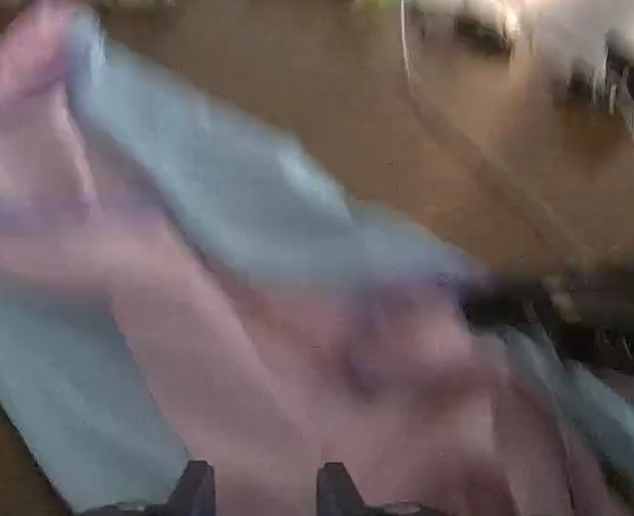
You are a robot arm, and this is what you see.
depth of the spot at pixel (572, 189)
0.480 metres
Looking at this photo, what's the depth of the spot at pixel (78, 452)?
0.199 metres
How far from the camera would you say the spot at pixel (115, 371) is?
0.227 metres
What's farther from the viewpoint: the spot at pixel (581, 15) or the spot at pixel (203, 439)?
the spot at pixel (581, 15)
